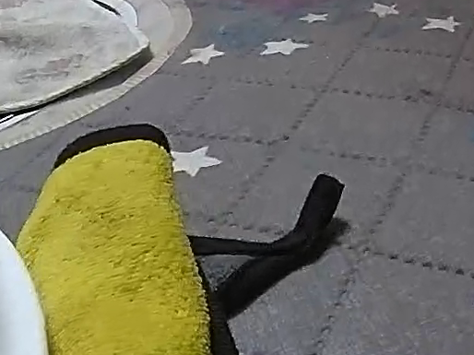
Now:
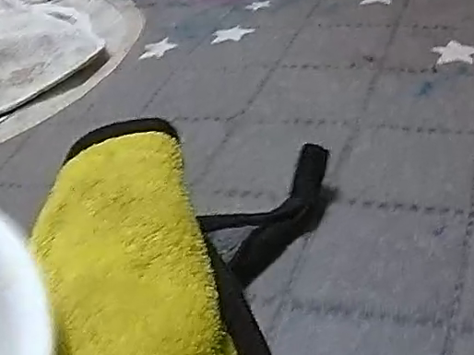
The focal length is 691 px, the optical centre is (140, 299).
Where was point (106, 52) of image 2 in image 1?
[149, 51]
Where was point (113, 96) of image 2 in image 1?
[152, 101]
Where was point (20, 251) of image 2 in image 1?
[25, 285]
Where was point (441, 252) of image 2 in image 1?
out of view
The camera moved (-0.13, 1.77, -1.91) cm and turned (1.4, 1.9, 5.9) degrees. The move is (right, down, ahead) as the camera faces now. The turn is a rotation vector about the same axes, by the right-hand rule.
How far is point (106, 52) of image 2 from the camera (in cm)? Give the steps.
Same point in image 1: (149, 51)
Lens distortion: too large to triangulate
Estimated depth ~ 39.9 cm
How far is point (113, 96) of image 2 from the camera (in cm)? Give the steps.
Same point in image 1: (152, 101)
Lens distortion: too large to triangulate
Estimated depth ~ 35.1 cm
